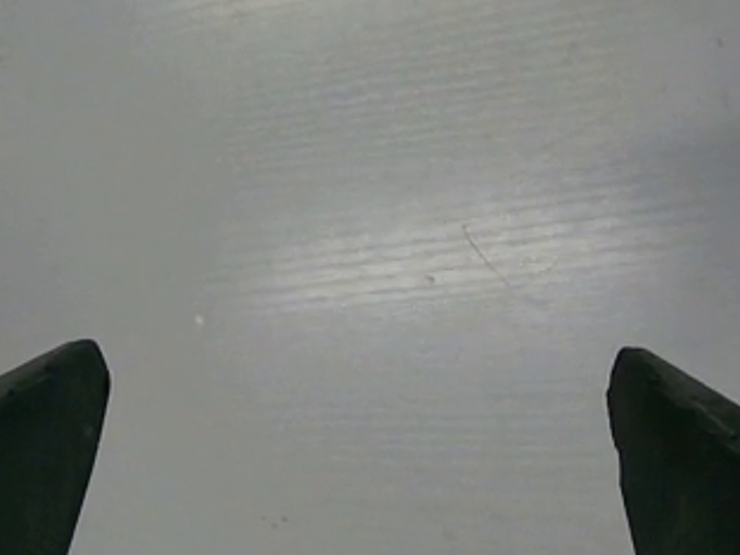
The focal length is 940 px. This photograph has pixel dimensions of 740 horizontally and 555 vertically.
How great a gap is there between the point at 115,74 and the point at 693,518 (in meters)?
0.238

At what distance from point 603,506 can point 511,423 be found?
0.036 meters

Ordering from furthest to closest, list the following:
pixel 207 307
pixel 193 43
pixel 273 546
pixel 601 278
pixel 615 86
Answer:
pixel 273 546 > pixel 207 307 > pixel 193 43 > pixel 601 278 > pixel 615 86

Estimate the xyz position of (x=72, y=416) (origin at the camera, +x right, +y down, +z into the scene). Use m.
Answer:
(-0.043, 0.020, 0.137)

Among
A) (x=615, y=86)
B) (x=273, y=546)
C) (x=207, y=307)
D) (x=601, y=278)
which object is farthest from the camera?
(x=273, y=546)

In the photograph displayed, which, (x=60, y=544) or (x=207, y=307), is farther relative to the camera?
(x=207, y=307)

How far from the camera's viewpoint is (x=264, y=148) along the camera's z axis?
0.918 ft

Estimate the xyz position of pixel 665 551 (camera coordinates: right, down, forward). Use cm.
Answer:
(3.8, 3.5, 11.9)

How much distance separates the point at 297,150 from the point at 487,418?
3.87 inches

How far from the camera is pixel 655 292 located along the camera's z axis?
24.5 cm

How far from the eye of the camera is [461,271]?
0.877 ft

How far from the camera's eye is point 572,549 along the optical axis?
11.33 inches

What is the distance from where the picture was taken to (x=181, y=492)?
353mm

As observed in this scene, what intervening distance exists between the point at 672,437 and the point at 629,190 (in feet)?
0.434

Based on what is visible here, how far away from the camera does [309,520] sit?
1.085 ft

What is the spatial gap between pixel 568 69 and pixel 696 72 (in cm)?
3.1

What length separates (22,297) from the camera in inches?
13.81

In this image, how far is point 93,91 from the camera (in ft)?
0.981

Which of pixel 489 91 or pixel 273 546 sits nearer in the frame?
pixel 489 91

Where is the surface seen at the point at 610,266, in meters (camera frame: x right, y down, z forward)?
(0.064, -0.003, 0.248)

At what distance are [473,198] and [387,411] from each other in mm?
79

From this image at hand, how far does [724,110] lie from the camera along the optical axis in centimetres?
22.0

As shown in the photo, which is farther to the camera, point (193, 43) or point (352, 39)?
point (193, 43)
